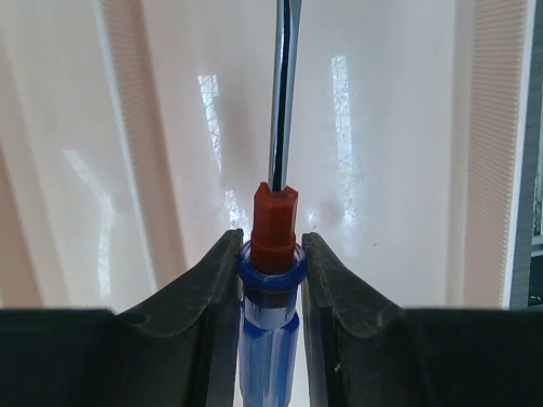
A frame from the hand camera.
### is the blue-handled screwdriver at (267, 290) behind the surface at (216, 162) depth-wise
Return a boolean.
false

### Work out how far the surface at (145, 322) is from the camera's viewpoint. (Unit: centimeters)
Seen from the camera, the surface at (145, 322) lies at a depth of 7.1 centimeters.

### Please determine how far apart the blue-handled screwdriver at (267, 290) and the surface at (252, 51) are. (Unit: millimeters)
Measured in 3D, the distance from the blue-handled screwdriver at (267, 290) to the surface at (252, 51) is 122 millimeters.

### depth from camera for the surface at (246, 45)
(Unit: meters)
The distance from the camera to the surface at (246, 45) is 0.195 meters.

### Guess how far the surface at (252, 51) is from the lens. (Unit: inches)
The depth of the surface at (252, 51) is 7.7 inches.

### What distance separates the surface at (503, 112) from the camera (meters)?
The surface at (503, 112) appears at a camera distance of 0.182 meters.

